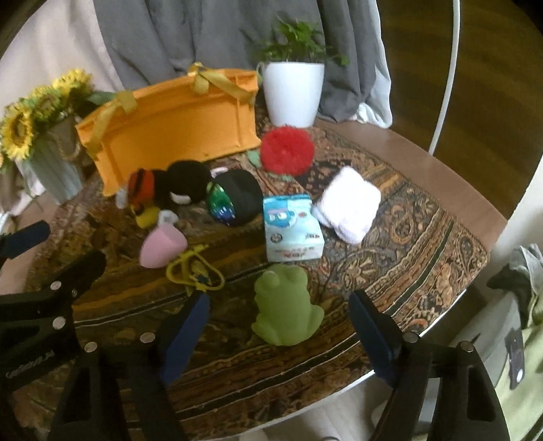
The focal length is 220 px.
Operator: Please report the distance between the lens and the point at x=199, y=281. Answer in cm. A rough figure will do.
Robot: 18 cm
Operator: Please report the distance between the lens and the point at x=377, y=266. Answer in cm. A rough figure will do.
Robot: 20 cm
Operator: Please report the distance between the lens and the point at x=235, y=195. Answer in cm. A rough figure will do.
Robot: 21 cm
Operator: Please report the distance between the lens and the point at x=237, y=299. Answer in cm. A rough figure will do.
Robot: 18 cm
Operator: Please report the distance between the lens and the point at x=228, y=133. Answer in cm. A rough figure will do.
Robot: 35 cm
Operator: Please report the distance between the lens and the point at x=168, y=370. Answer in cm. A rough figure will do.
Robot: 6 cm
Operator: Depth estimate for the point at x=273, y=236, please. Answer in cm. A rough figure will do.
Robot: 20 cm
